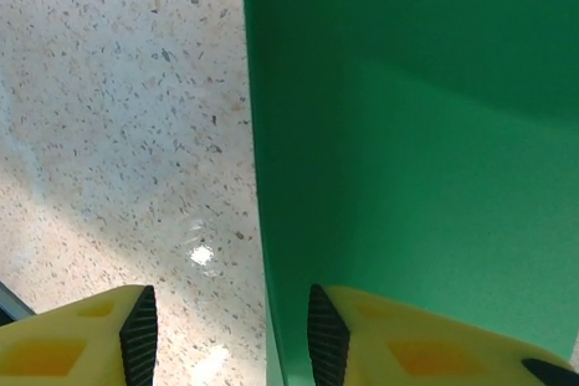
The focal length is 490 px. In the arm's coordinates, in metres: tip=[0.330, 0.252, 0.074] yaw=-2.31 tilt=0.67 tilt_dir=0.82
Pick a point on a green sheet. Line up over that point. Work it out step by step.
Green sheet: at (435, 11)
Going straight down, the gripper lands at: (373, 168)
Gap right in the picture ≈ 0.010 m
Gap up in the picture ≈ 0.046 m
Picture right, in the arm's axes = (cos(yaw), sin(yaw)) = (cos(-2.31), sin(-2.31)) = (-0.674, -0.739)
Picture up, in the arm's axes = (-sin(yaw), cos(yaw)) = (0.739, -0.674)
Move = gap right × picture right + gap up × picture up = 0.010 × (-0.674, -0.739) + 0.046 × (0.739, -0.674) = (0.027, -0.038) m
Goal = tip + move = (0.330, 0.252) + (0.027, -0.038) = (0.357, 0.214) m
Length of the move = √(0.027² + (-0.038)²) = 0.047 m
Lined up to begin with (within 0.02 m)? 0.047 ≥ 0.02, so no
